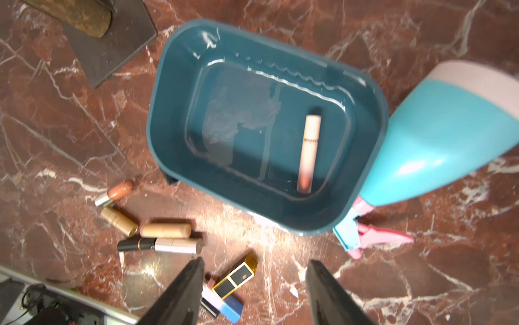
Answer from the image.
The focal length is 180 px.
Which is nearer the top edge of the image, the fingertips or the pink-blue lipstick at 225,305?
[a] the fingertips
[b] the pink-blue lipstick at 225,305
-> a
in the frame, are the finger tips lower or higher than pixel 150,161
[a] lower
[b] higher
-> a
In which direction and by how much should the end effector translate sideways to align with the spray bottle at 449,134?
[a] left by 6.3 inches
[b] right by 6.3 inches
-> b
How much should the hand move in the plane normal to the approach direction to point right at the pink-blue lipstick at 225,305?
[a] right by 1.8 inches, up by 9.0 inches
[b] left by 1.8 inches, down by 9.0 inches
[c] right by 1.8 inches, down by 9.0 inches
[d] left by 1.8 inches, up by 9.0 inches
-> b
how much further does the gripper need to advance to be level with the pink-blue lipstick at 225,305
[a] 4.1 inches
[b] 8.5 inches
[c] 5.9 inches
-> a
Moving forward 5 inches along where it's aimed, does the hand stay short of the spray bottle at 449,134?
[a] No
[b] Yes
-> a
